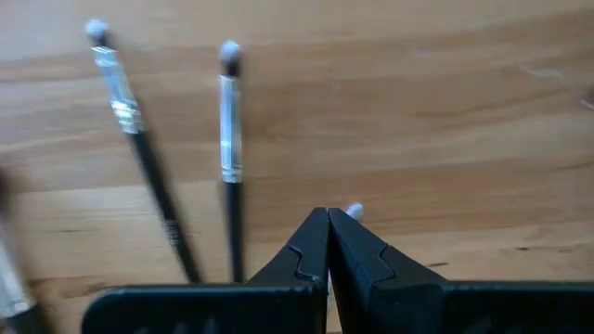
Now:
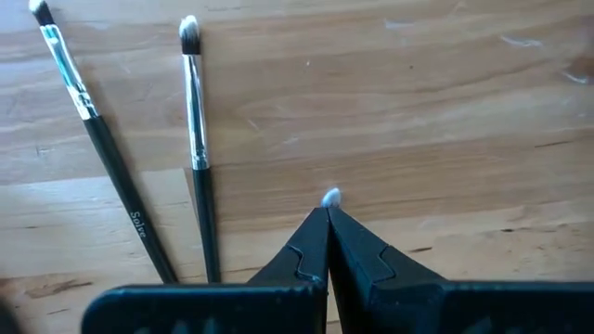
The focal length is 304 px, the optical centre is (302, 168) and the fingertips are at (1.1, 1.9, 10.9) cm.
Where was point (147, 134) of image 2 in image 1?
[185, 148]
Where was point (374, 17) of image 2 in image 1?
[405, 45]
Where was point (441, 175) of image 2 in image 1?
[459, 194]
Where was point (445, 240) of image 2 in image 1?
[462, 256]
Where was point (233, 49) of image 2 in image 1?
[269, 72]
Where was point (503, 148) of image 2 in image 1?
[520, 170]
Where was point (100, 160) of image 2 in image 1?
[139, 170]
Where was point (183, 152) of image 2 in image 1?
[217, 166]
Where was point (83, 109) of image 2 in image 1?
[128, 124]
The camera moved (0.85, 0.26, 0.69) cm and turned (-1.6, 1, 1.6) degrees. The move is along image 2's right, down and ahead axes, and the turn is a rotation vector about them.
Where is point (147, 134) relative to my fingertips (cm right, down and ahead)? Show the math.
Same point in image 1: (185, 148)
Lens distortion: small
Corrected for the turn = (185, 148) rotated by (1.6, -1, -1.6) degrees = (178, 143)
Shift in x = 178 − 147 = 31 px
Pixels from centre = 178 − 302 = -124 px
Depth = (focal length × move right − pixels from centre × move ahead) / shift = (304 × 0.85 − (-124) × 0.69) / 31 = (258.4 − (-85.56)) / 31 = 343.96 / 31 = 11.1 cm
Right of the camera = (x − centre x) × depth / focal length = (147 − 302) × 11.1 / 304 = -5.7 cm
Down from the camera = (y − centre y) × depth / focal length = (134 − 168) × 11.1 / 304 = -1.2 cm
From the fingertips = (right, down, depth) − fingertips = (-5.7, -1.2, 11.1) − (1.1, 1.9, 10.9) = (-6.8, -3.1, 0.2) cm
Between the fingers? no
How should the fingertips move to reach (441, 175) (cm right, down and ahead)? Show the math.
Same point in image 1: (459, 194)
Lens distortion: small
Corrected for the turn = (459, 194) rotated by (1.6, -1, -1.6) degrees = (453, 181)
Shift in x = 453 − 441 = 12 px
Pixels from centre = 453 − 302 = 151 px
Depth = (focal length × move right − pixels from centre × move ahead) / shift = (304 × 0.85 − 151 × 0.69) / 12 = (258.4 − 104.19) / 12 = 154.21 / 12 = 12.9 cm
Right of the camera = (x − centre x) × depth / focal length = (441 − 302) × 12.9 / 304 = 5.9 cm
Down from the camera = (y − centre y) × depth / focal length = (175 − 168) × 12.9 / 304 = 0.3 cm
From the fingertips = (right, down, depth) − fingertips = (5.9, 0.3, 12.9) − (1.1, 1.9, 10.9) = (4.8, -1.6, 2.0) cm
Between the fingers? no
